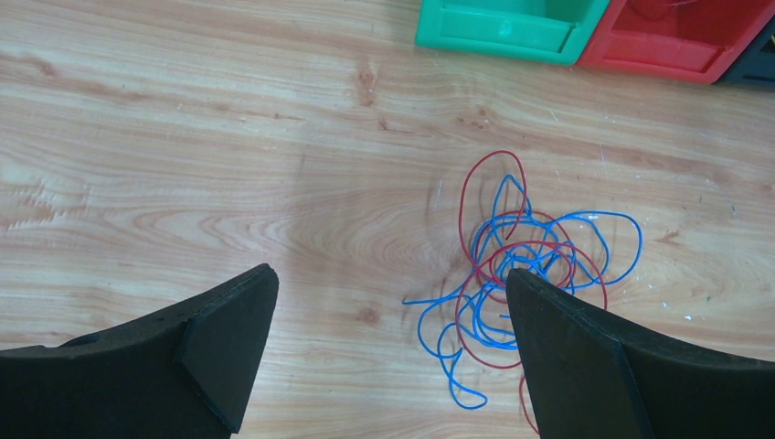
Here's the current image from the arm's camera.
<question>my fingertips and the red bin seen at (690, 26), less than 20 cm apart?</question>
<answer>No</answer>
